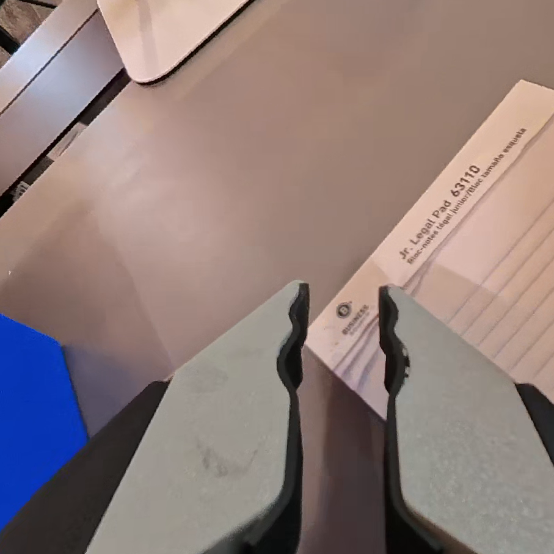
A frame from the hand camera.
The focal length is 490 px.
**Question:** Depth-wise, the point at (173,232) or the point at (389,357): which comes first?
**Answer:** point at (389,357)

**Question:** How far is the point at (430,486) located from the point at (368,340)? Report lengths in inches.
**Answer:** 4.1

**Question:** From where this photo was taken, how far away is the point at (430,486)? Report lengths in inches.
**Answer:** 2.7

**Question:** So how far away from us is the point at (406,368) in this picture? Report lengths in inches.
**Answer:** 3.7

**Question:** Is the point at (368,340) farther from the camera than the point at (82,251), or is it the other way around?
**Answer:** point at (82,251)

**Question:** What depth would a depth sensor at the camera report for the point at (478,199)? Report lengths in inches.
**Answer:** 6.8

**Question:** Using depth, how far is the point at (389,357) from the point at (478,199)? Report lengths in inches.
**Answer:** 3.7

